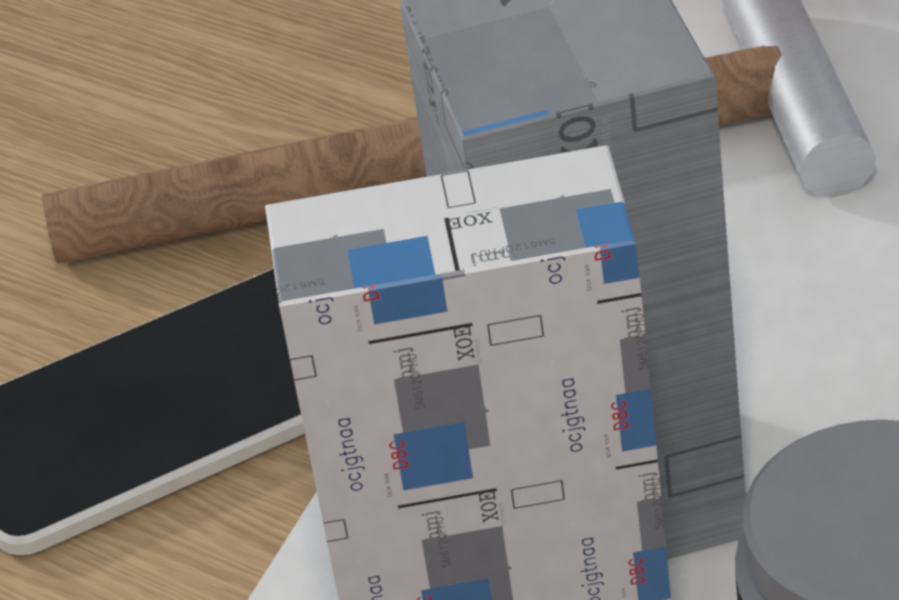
1. What distance is the hammer at (246, 182) from the camera at?
~1.065 metres
2. I wonder if the phone at (144, 414) is further away from the camera than the spot at (8, 40).
no
3. Camera-to-spot at (231, 369) range?
~1.013 metres
